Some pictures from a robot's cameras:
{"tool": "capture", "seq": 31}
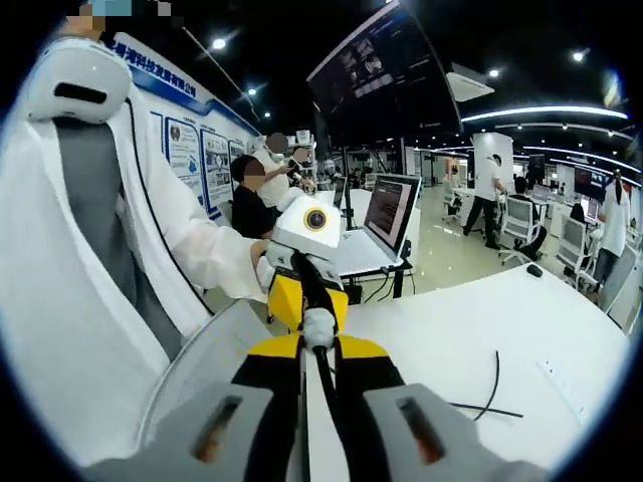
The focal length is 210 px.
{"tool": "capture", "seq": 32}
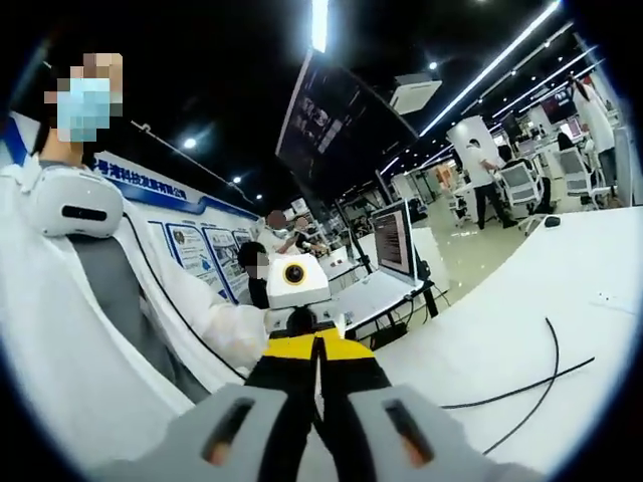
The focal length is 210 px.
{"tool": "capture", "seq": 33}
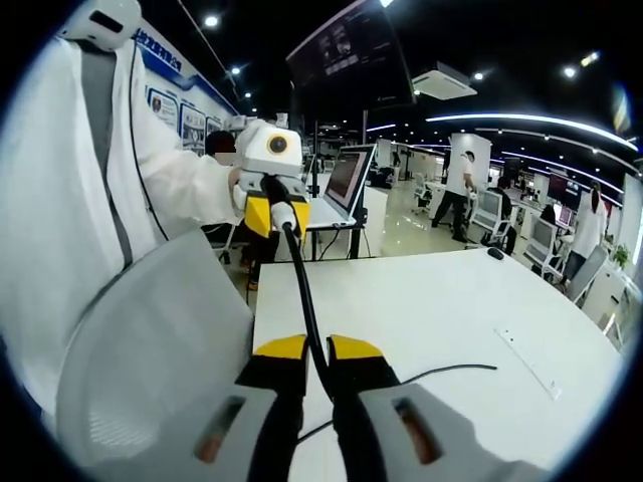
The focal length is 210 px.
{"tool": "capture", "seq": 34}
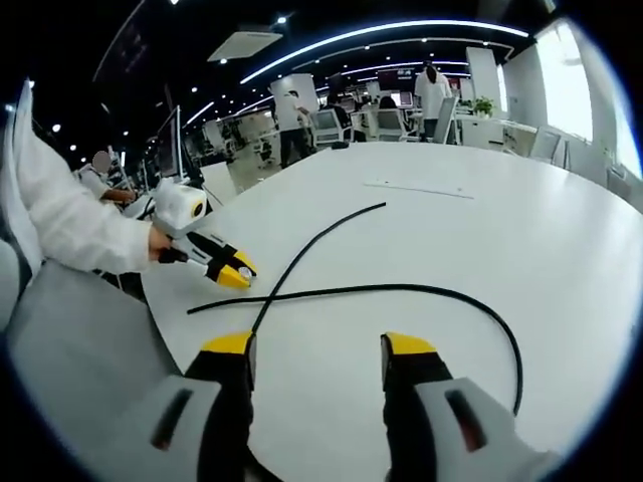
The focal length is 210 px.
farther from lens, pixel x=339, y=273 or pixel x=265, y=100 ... pixel x=265, y=100
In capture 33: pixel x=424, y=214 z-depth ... 4.45 m
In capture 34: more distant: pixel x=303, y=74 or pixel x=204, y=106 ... pixel x=303, y=74
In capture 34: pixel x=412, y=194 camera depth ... 0.46 m
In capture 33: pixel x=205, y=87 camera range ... 2.16 m
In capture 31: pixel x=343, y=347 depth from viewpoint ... 0.10 m
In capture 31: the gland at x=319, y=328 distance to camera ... 0.12 m
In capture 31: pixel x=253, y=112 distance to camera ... 3.50 m
